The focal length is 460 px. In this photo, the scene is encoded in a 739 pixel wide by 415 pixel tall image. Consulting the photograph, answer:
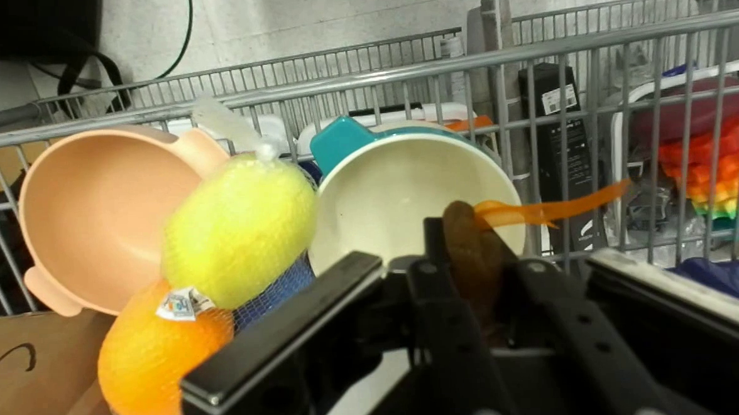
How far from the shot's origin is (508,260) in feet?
0.44

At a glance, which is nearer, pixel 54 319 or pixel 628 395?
pixel 628 395

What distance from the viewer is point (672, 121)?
708 millimetres

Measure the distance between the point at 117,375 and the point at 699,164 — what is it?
80.1 cm

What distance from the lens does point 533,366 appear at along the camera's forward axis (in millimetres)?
92

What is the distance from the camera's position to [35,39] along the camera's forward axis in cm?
81.1

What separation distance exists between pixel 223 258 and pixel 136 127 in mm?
112

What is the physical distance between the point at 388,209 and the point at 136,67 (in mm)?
901

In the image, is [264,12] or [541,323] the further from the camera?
[264,12]

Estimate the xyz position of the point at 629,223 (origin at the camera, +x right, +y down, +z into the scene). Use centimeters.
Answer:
(47.4, 2.9, 83.3)

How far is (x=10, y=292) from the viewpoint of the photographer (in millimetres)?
368

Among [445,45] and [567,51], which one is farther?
[445,45]

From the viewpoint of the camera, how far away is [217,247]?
0.699 ft

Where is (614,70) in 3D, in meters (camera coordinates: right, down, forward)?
(0.466, -0.261, 0.867)

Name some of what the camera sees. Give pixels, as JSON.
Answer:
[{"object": "orange strip", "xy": [562, 208]}]

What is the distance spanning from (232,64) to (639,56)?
0.80 m

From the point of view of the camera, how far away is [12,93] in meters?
0.90

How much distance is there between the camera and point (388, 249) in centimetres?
31.8
